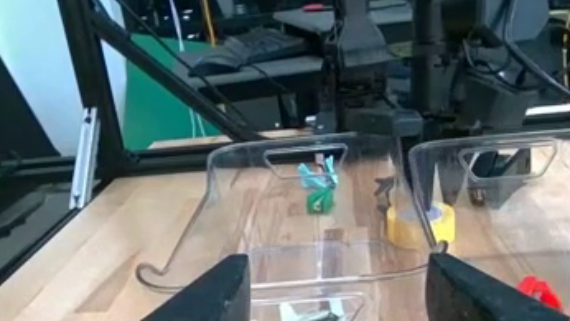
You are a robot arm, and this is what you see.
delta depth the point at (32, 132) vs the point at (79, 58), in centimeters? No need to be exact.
around 258 cm
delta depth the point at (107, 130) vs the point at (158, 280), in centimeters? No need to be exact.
around 28 cm
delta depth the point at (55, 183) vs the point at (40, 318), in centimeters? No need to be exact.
around 38 cm
